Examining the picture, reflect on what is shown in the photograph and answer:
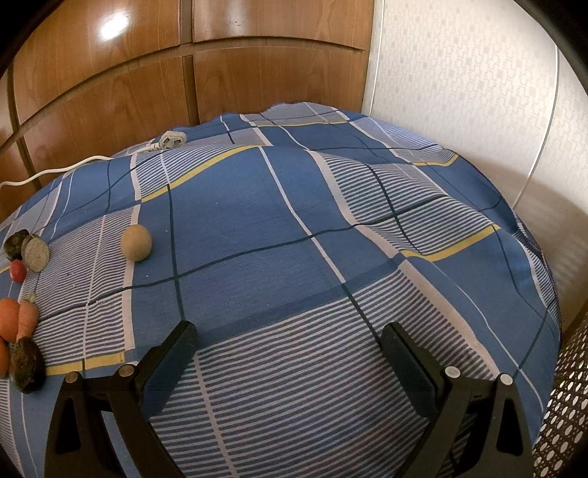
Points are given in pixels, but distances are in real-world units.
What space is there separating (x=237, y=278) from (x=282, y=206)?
0.250ft

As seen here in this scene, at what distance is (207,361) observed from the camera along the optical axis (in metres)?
0.10

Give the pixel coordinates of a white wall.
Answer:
[477,84]

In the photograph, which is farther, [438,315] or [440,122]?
[440,122]

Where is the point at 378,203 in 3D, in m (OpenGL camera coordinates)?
(0.074, 0.044, -0.173)

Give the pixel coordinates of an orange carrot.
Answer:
(26, 318)

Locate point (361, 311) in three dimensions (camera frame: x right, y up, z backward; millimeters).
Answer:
(41, -31, -121)

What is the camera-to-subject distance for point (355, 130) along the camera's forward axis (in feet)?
1.05

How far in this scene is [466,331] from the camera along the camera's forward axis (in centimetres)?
8.4

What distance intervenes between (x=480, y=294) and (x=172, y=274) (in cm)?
22.1

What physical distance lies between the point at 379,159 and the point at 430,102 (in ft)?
0.76

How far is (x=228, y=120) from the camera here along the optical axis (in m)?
0.33

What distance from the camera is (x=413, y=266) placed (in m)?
0.12

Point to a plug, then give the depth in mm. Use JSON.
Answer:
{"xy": [169, 140], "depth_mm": 244}

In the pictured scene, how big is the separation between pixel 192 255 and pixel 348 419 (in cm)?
13.6

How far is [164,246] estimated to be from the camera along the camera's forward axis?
0.15m

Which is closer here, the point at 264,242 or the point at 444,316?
the point at 444,316

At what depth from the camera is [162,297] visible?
0.399 feet

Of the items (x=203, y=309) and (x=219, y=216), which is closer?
(x=203, y=309)

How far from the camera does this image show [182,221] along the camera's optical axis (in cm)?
16.8
